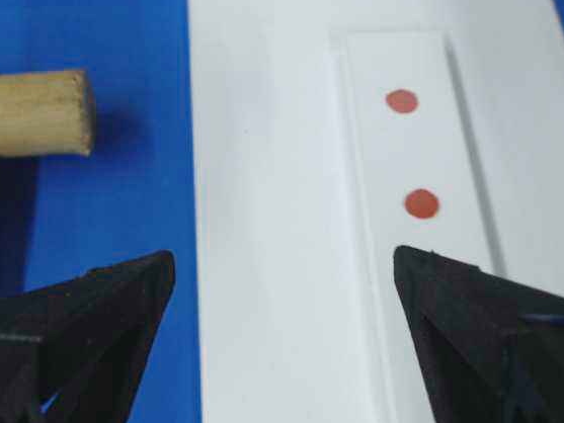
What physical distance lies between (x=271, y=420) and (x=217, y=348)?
41 mm

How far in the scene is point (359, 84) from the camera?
347mm

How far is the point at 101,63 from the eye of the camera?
0.377 metres

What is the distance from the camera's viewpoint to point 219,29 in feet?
1.275

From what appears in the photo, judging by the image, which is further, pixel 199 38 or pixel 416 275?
pixel 199 38

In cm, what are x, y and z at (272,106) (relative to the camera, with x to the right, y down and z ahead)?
(-0.5, -5.8, 36.4)

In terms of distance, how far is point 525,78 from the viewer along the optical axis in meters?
0.376

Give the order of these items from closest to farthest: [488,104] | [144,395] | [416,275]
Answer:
[416,275] < [144,395] < [488,104]

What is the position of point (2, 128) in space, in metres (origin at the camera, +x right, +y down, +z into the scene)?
(-0.134, -0.040, 0.316)

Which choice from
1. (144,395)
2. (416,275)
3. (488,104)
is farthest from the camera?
(488,104)

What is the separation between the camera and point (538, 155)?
1.158ft

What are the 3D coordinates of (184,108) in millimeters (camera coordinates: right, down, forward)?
(-53, -56, 363)

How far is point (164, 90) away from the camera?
1.210 feet

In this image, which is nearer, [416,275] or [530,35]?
[416,275]

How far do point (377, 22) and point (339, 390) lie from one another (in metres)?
0.218

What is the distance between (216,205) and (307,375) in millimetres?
98

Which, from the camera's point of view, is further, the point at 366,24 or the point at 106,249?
the point at 366,24

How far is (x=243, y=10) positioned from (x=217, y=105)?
70 mm

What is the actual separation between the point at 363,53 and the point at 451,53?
0.061 m

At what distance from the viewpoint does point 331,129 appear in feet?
1.175

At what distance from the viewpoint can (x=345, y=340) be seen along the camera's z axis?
1.002 ft

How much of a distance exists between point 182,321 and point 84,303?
0.695ft

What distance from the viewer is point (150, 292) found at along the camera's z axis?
0.136m
